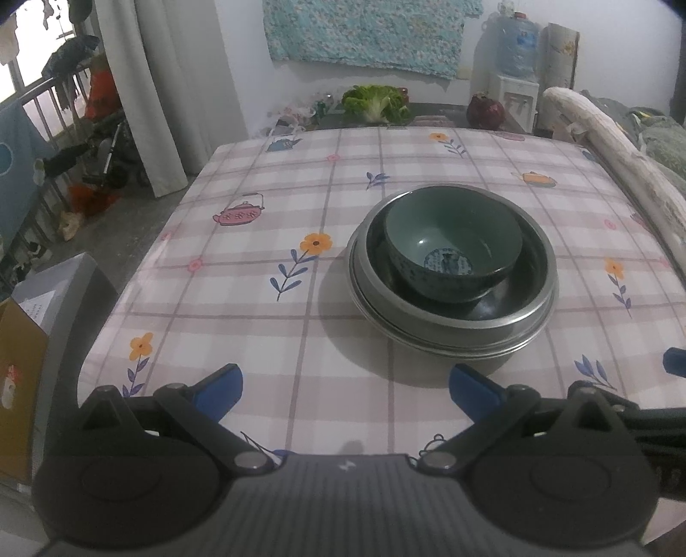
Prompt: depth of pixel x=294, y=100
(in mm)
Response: 1911

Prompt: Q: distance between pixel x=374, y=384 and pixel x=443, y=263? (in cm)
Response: 12.9

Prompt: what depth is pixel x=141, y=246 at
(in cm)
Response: 125.2

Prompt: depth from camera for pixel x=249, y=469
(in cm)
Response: 5.7

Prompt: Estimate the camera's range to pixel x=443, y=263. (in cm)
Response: 29.1

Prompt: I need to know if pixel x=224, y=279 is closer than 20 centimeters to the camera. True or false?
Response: false

